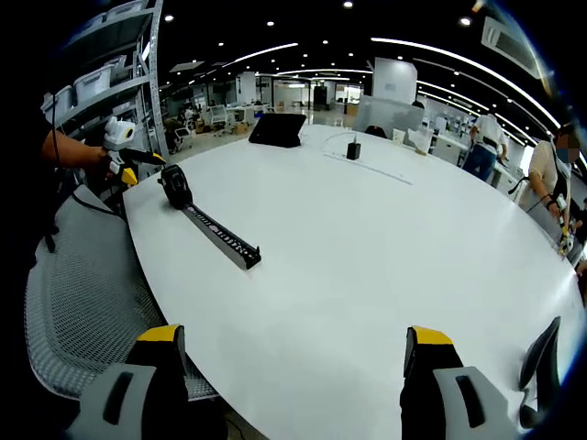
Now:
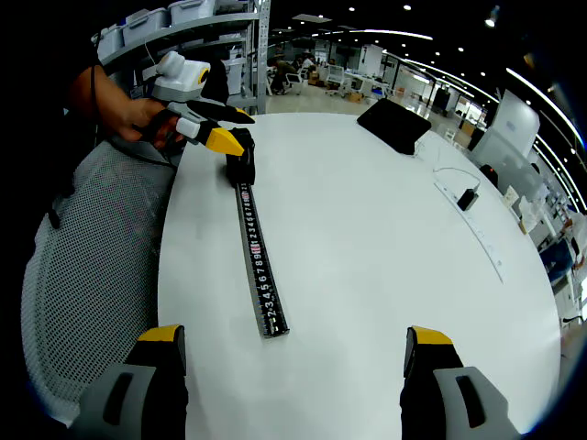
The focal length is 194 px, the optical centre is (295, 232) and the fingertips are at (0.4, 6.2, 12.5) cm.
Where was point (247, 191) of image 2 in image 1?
[191, 206]
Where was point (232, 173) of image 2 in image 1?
[175, 200]
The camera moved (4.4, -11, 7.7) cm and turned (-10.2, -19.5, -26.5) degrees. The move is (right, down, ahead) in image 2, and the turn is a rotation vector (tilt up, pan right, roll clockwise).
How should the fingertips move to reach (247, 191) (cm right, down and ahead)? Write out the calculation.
In image 1: (191, 206)
Lens distortion: too large to triangulate
Depth by eye ≈ 29.0 cm
Right of the camera ≈ -7.5 cm
Down from the camera ≈ -6.4 cm
From the fingertips = (right, down, depth) − fingertips = (-7.5, -6.4, 29.0) − (0.4, 6.2, 12.5) = (-7.9, -12.6, 16.5) cm
Would the fingertips close on that exact spot? no
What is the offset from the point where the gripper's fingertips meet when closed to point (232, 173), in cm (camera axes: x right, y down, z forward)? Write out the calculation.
In image 1: (175, 200)
Lens distortion: too large to triangulate
Depth by eye ≈ 29.8 cm
Right of the camera ≈ -10.4 cm
Down from the camera ≈ -9.7 cm
From the fingertips = (right, down, depth) − fingertips = (-10.4, -9.7, 29.8) − (0.4, 6.2, 12.5) = (-10.8, -15.9, 17.3) cm
Would the fingertips close on that exact spot? no
